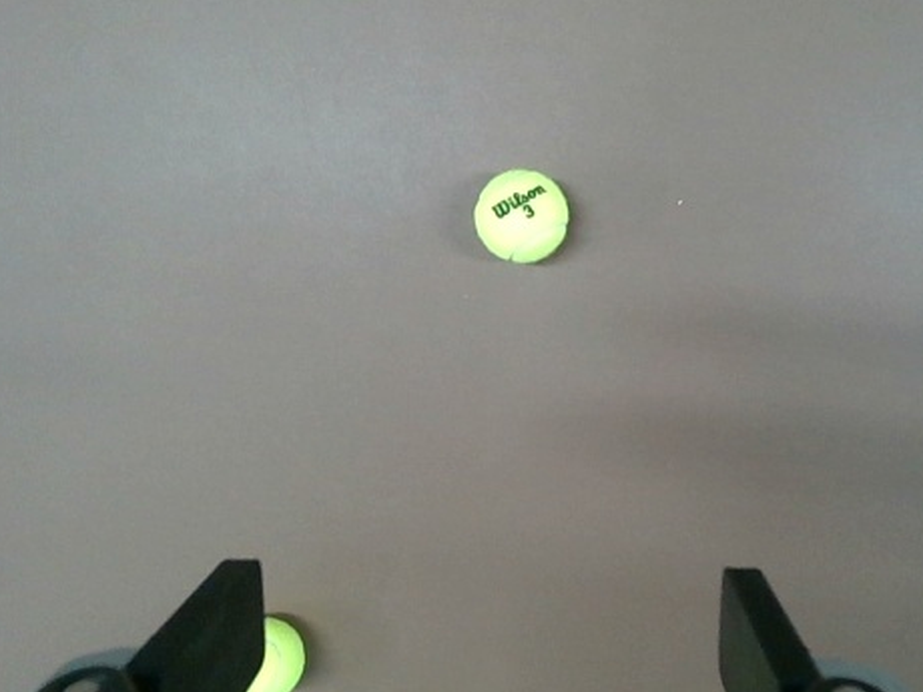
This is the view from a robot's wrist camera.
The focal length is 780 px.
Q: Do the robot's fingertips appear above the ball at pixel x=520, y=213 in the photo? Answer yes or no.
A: No.
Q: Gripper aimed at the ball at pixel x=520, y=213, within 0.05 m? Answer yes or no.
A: No.
